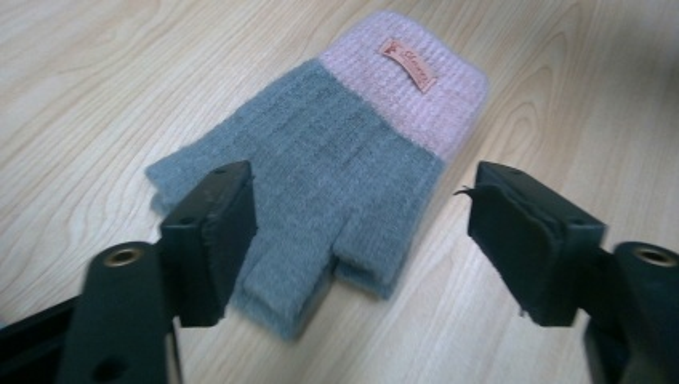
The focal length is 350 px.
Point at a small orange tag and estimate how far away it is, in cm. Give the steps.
Location: (409, 66)
Opposite edges: (386, 41), (431, 84)
Span in pixels = sqrt((431 - 386)**2 + (84 - 41)**2) = 62 px
Actual span ~ 3.0 cm
Distance = focal length * actual span / span in pixels = 350 * 3.0 / 62 = 16.9 cm
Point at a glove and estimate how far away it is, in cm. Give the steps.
Location: (335, 160)
Opposite edges: (276, 80), (402, 264)
Span in pixels = sqrt((402 - 276)**2 + (264 - 80)**2) = 223 px
Actual span ~ 10.7 cm
Distance = focal length * actual span / span in pixels = 350 * 10.7 / 223 = 16.8 cm
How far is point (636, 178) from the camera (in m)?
0.21
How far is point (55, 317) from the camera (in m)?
0.06
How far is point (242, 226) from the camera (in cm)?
9.1
